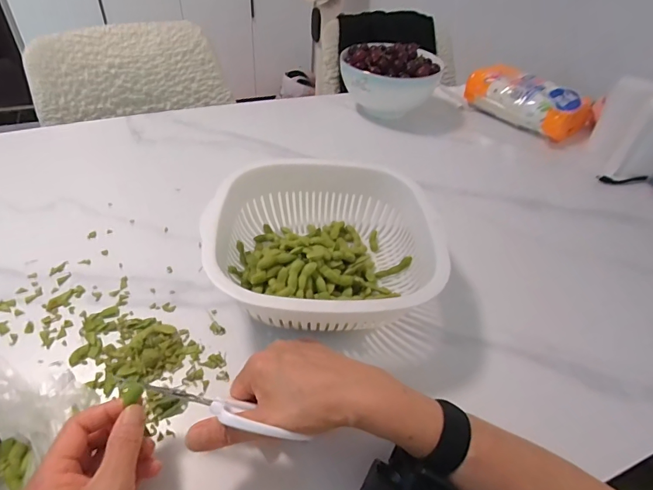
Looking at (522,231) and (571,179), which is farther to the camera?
(571,179)

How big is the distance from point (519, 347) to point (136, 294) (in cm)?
42.0

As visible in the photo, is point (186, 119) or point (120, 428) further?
point (186, 119)

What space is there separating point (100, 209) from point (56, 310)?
0.575ft

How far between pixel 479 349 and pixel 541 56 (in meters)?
0.965

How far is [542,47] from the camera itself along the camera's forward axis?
1061mm

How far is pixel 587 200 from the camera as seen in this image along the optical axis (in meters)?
0.732

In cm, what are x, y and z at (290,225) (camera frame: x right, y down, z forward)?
(-4.8, -2.6, 54.7)

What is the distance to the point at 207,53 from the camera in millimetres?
927

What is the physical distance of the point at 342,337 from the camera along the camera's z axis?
43.4 cm

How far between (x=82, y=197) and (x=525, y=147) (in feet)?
2.614

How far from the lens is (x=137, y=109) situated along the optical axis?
0.888m

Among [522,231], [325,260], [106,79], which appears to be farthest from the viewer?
[106,79]

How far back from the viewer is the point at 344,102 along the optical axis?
2.835 feet

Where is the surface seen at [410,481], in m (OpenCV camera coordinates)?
(0.057, 0.161, 0.280)

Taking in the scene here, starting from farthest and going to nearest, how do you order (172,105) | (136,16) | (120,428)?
(136,16), (172,105), (120,428)

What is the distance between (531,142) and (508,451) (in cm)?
70.0

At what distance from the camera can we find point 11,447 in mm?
321

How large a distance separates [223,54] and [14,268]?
191.5 cm

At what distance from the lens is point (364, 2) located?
5.813ft

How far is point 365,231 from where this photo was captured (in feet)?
1.838

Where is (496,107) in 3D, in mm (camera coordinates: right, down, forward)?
(355, -288, 861)
